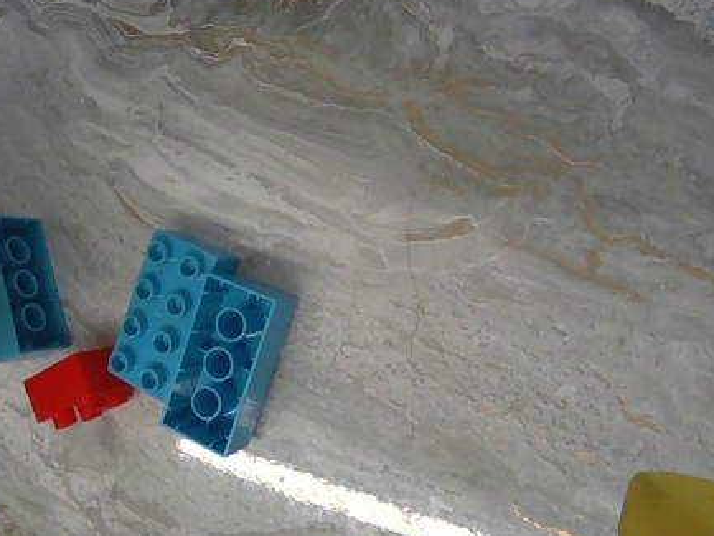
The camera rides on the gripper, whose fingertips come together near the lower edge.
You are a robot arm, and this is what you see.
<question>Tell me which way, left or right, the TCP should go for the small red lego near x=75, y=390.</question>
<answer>My answer: left.</answer>
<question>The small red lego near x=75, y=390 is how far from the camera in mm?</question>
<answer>Roughly 261 millimeters.</answer>
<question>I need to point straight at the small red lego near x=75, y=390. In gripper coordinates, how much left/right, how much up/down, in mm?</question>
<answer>It's 91 millimeters left and 85 millimeters down in the gripper's frame.</answer>
